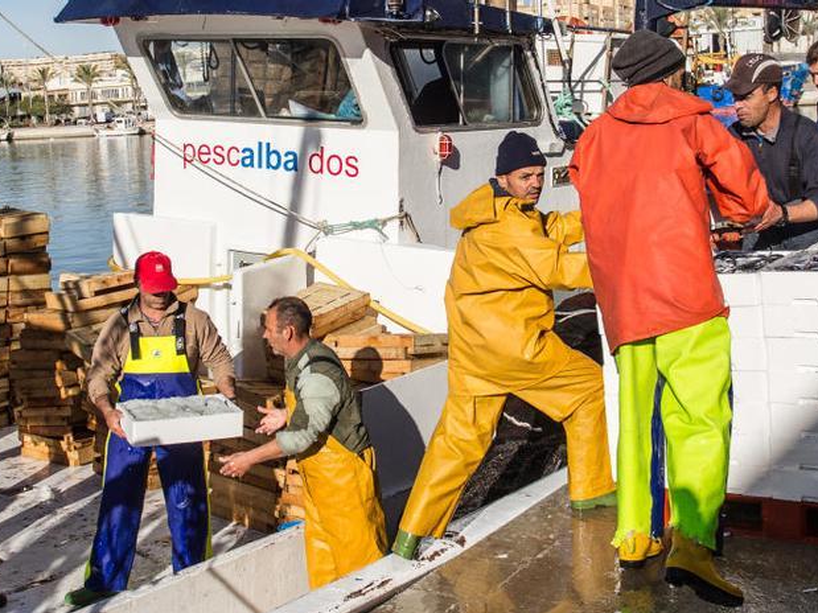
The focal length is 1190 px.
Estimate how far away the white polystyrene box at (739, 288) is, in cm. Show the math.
Endpoints: (722, 289), (760, 289)
Physical size ~ 14.8 cm
Apparent size = 760 - 722 = 38 px
Depth = focal length * physical size / apparent size = 1190 * 14.8 / 38 = 463.5 cm
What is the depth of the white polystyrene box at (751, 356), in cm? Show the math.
Endpoints: (735, 334), (735, 373)
Physical size ~ 15.4 cm
Apparent size = 373 - 334 = 39 px
Depth = focal length * physical size / apparent size = 1190 * 15.4 / 39 = 469.9 cm
